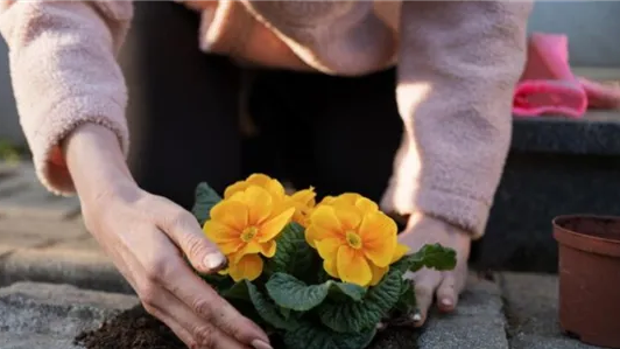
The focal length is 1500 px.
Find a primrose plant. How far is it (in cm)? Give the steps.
Pixel: (312, 265)
Edge pixels: (194, 211), (413, 309)
Span in the image = sqrt((413 - 194)^2 + (309 - 211)^2) = 240 px
Actual span: about 14.5 cm
Distance = focal length * actual span / span in the image = 1500 * 14.5 / 240 = 90.6 cm
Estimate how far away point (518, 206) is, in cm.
124.9
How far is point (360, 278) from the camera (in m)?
0.893
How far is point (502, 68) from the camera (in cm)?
106.2
